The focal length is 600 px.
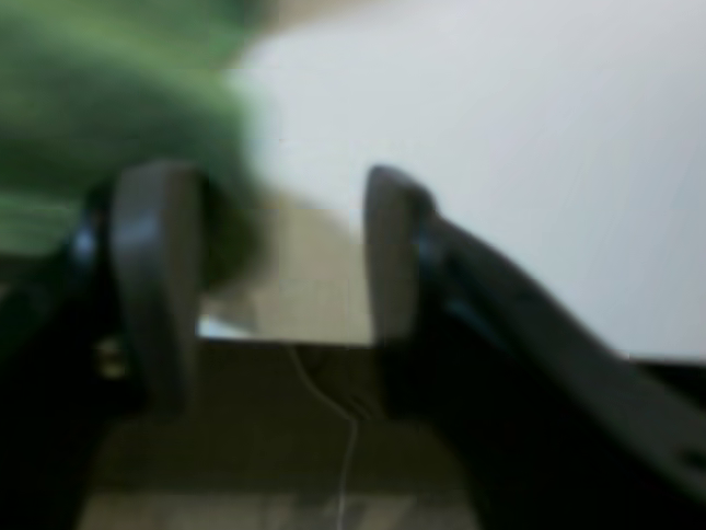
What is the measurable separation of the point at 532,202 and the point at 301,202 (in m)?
0.066

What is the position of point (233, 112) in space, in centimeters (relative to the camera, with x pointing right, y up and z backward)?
(-3.0, 3.8, -14.7)

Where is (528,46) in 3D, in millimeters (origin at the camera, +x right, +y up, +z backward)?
(46, 59, -167)

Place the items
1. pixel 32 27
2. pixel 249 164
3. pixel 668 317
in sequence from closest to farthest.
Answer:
pixel 32 27 → pixel 249 164 → pixel 668 317

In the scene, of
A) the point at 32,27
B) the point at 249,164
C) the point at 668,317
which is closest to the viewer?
the point at 32,27

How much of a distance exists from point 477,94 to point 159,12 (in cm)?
8.5

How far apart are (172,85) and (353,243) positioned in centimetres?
6.3

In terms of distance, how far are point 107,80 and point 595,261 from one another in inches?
5.62

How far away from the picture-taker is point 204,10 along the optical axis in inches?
5.51

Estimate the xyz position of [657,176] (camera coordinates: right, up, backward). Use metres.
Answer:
(0.087, 0.026, -0.185)

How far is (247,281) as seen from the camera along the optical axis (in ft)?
0.517

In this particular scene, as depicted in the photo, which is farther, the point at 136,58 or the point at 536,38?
the point at 536,38

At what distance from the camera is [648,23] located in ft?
0.575

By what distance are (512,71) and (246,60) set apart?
7.2cm

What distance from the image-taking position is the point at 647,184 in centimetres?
18.5

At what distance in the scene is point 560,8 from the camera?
16.7cm

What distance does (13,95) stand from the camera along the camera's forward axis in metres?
0.118

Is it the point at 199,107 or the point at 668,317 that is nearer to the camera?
the point at 199,107

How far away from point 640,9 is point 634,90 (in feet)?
0.071

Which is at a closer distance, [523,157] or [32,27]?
[32,27]

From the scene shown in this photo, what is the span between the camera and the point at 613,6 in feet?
0.562

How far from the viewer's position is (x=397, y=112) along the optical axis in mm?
161

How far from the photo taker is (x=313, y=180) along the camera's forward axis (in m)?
0.158
